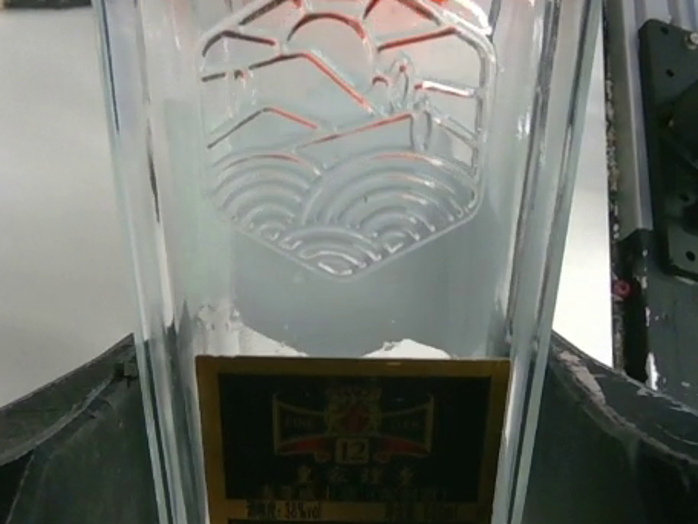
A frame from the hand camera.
Question: How far is pixel (242, 114) located from the bottle @ (352, 160)?
Answer: 1.5 cm

Question: The bottle @ (352, 160) is how far from the camera?
Answer: 8.6 cm

Question: Find the distance between pixel (443, 155) and the camera.
Answer: 8.7 cm

Question: Is pixel (334, 316) less than 4 cm out from the lens? True or false?
Answer: false

Question: At what distance from the camera does pixel (163, 74) appear?
Answer: 8.4 cm

Question: What's the difference between how far pixel (121, 293) is and how far pixel (242, 114) is from the camera?
Answer: 20.8 cm

